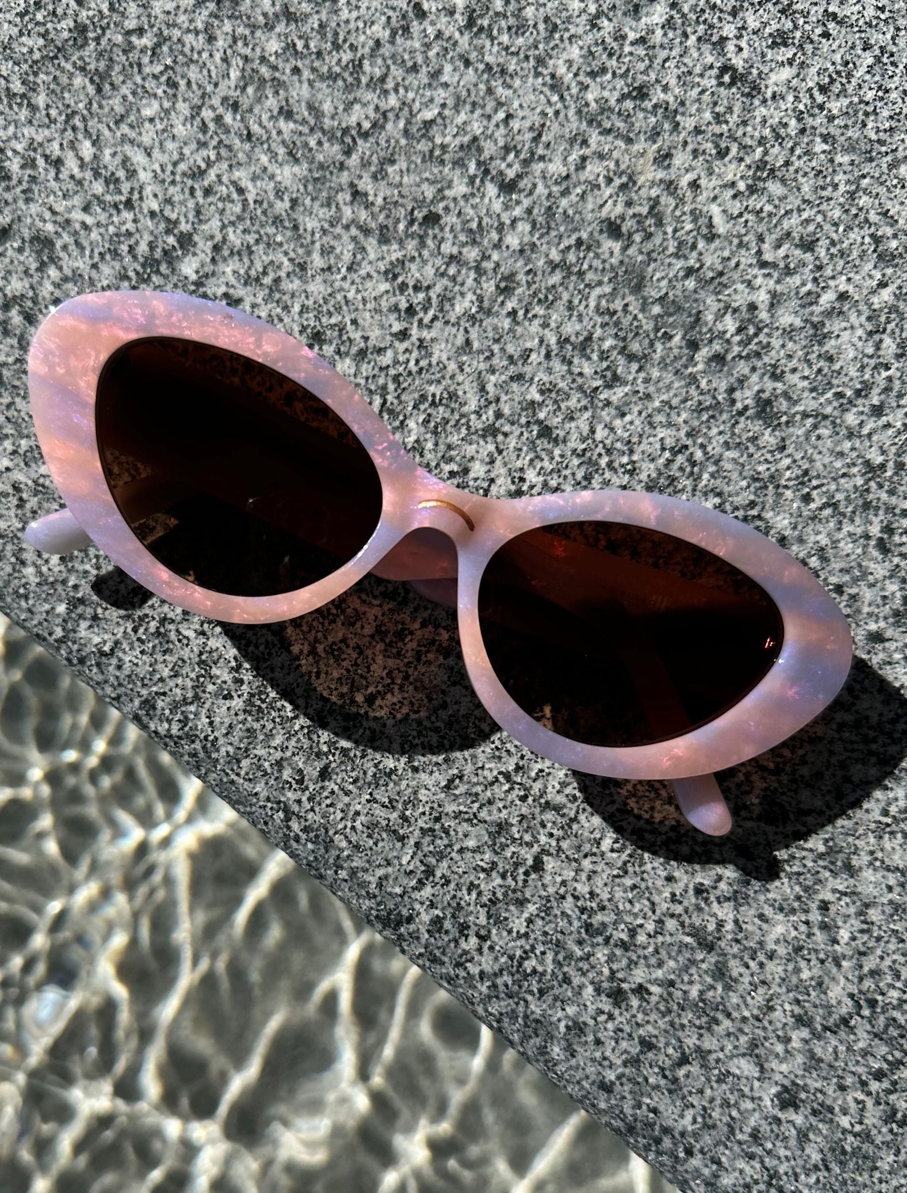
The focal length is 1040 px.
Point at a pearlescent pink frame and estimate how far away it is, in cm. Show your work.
Position in the image: (428, 506)
Endpoints: (29, 363), (828, 697)
Size in pixels = √((828 - 29)² + (697 - 363)²) = 866 px
True size ≈ 13.8 cm
Distance from the camera = focal length · true size / size in pixels = 1040 · 13.8 / 866 = 16.6 cm
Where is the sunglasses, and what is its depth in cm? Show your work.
Position in the image: (347, 506)
Endpoints: (31, 381), (819, 709)
Size in pixels = √((819 - 31)² + (709 - 381)²) = 854 px
True size ≈ 13.9 cm
Distance from the camera = focal length · true size / size in pixels = 1040 · 13.9 / 854 = 16.9 cm
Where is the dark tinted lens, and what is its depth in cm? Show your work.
Position in the image: (622, 631)
Endpoints: (479, 610), (777, 655)
Size in pixels = √((777 - 479)² + (655 - 610)²) = 301 px
True size ≈ 4.9 cm
Distance from the camera = focal length · true size / size in pixels = 1040 · 4.9 / 301 = 16.9 cm
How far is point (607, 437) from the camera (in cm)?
18.2
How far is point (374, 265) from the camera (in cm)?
18.6
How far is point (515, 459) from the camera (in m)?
0.19
